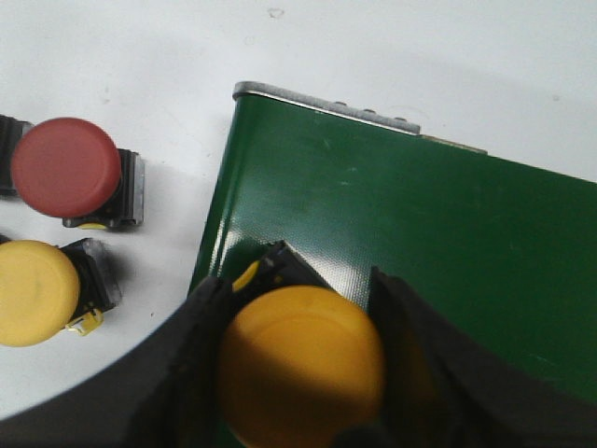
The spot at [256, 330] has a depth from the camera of 104 mm.
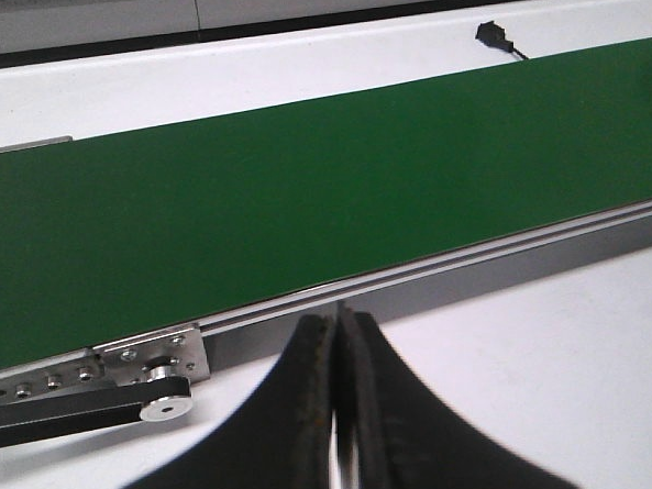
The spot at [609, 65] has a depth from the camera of 425 mm.
